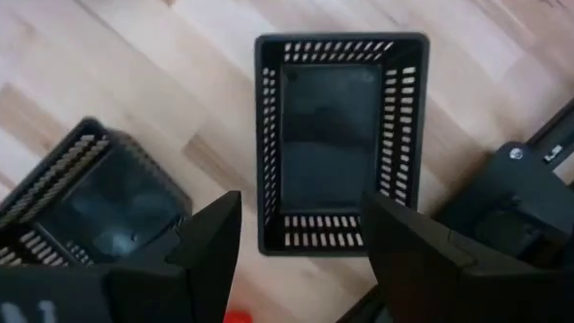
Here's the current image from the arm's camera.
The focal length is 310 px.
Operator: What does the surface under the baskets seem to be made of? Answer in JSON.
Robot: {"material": "wood"}
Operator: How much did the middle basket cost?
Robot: Can't tell from the photo.
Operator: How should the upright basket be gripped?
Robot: Pinch one side wall by its rim.
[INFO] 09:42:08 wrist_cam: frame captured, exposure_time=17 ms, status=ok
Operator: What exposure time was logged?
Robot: 17 ms
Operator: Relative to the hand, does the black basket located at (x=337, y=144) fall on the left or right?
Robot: right
